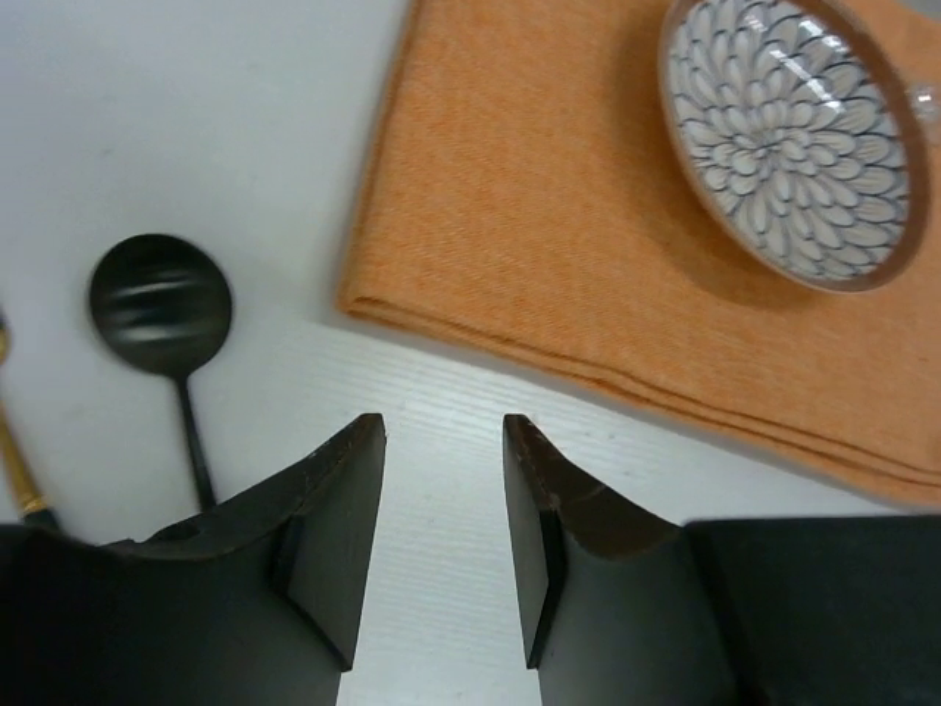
What vertical direction in the picture is the gold fork at (18, 466) from the black spoon at (158, 293), up or down? Return JSON. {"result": "down"}
gripper stays still: does the black spoon at (158, 293) need to go right to line up with it? Return JSON. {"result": true}
In the picture, does the gold fork at (18, 466) sit to the left or to the right of the jaws of the gripper? Return JSON. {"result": "left"}
Does the gripper overshoot the black spoon at (158, 293) with its fingertips when it advances 90 millimetres in its pointing direction? Return JSON. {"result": true}
